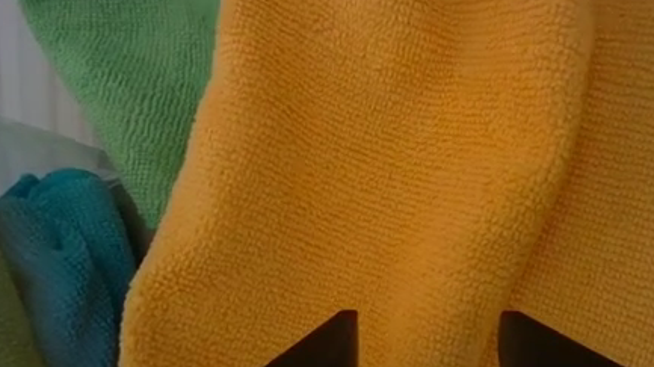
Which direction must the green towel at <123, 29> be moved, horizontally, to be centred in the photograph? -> Right
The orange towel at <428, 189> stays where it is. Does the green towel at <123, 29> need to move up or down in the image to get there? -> Down
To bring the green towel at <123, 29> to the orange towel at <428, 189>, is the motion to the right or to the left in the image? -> Right
